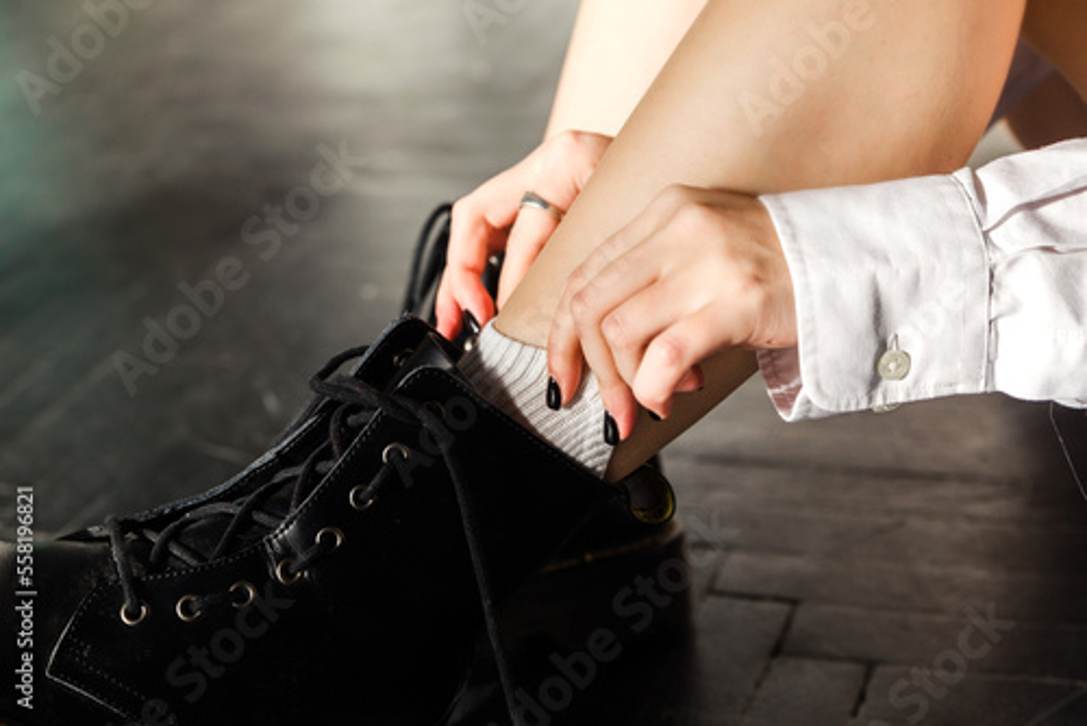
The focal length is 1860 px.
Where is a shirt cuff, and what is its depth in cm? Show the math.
Position in the image: (881, 296)
Opposite edges: (840, 411), (927, 177)
Size in the image = sqrt((927 - 840)^2 + (411 - 177)^2) = 250 px
Actual size: about 9.9 cm
Distance from the camera = focal length * actual size / size in the image = 1860 * 9.9 / 250 = 73.7 cm
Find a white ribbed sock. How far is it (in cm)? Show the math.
Position in the image: (529, 396)
Opposite edges: (475, 346), (609, 457)
Size in the image = sqrt((609 - 475)^2 + (457 - 346)^2) = 174 px
Actual size: about 7.7 cm
Distance from the camera = focal length * actual size / size in the image = 1860 * 7.7 / 174 = 82.3 cm
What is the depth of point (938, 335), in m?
0.737
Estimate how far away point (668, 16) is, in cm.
95.0
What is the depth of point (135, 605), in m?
0.799
